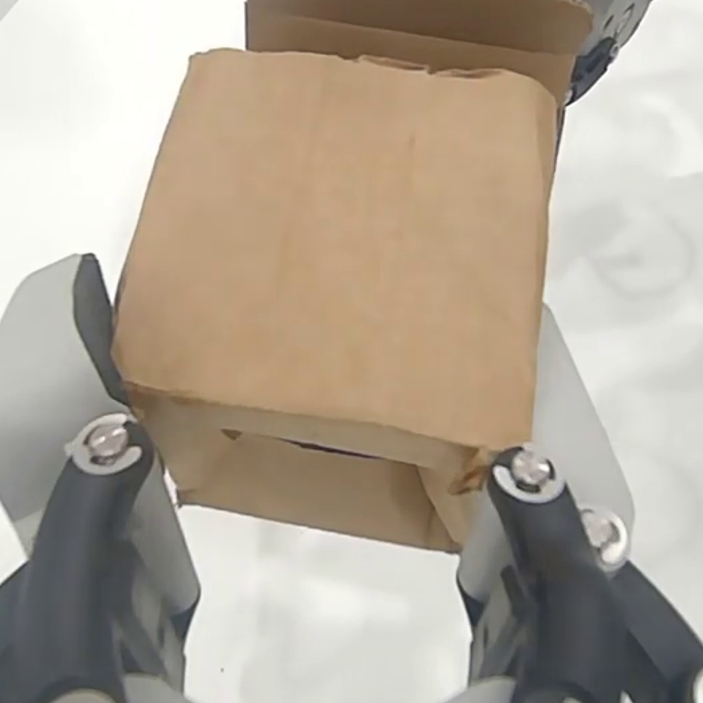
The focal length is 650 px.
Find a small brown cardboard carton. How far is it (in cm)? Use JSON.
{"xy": [329, 290], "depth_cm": 10.7}
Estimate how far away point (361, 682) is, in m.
0.267
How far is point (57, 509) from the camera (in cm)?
8.0
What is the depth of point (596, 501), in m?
0.095
